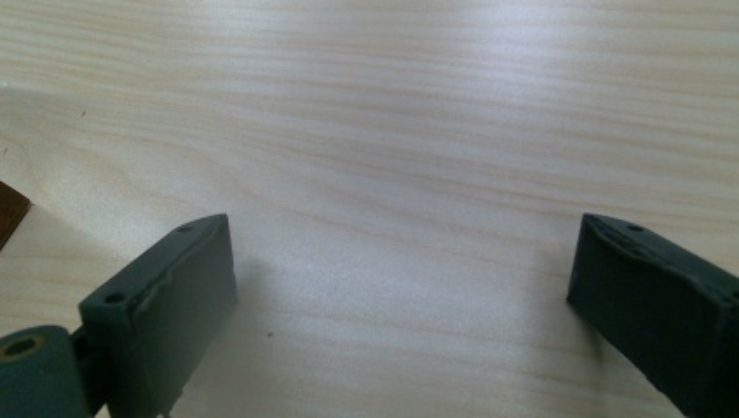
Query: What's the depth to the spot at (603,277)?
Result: 3.0 inches
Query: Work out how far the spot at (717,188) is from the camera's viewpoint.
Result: 4.6 inches
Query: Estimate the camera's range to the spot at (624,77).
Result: 5.5 inches
